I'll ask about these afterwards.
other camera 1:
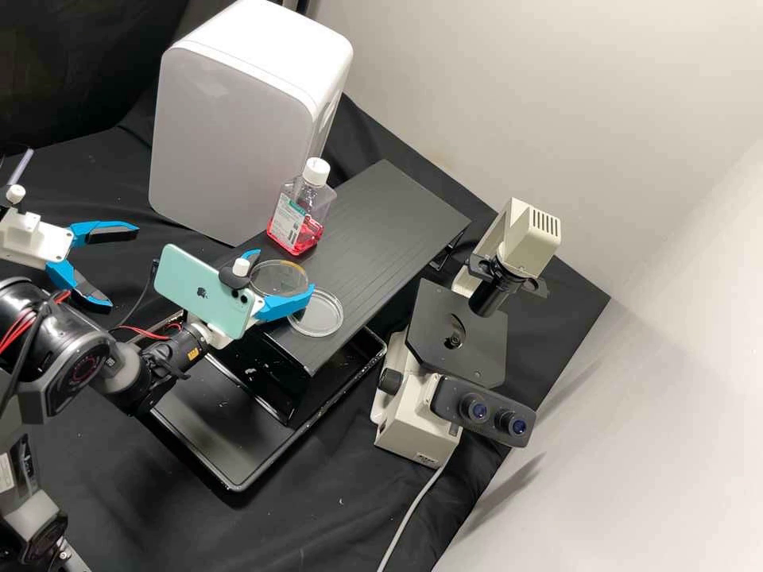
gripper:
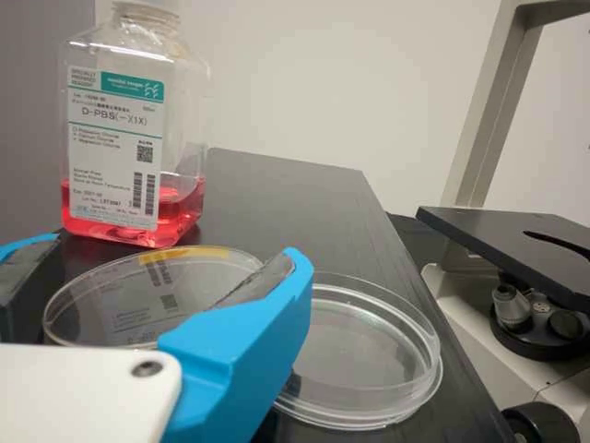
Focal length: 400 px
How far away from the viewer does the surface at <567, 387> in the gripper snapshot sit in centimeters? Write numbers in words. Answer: Thirty centimetres
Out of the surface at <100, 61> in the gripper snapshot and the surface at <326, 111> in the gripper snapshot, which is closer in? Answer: The surface at <100, 61> in the gripper snapshot
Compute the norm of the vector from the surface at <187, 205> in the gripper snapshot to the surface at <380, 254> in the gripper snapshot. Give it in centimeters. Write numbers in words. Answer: Fifteen centimetres
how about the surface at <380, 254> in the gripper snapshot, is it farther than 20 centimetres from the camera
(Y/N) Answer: Y
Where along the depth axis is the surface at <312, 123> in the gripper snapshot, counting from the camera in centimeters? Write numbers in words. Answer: One hundred sixteen centimetres
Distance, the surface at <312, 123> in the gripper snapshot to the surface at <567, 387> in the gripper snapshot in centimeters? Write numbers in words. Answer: Ninety-six centimetres
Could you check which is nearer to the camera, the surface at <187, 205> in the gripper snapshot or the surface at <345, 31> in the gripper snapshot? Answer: The surface at <187, 205> in the gripper snapshot
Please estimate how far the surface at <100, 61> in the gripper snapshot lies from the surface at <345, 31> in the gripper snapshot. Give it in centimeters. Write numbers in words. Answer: One hundred centimetres
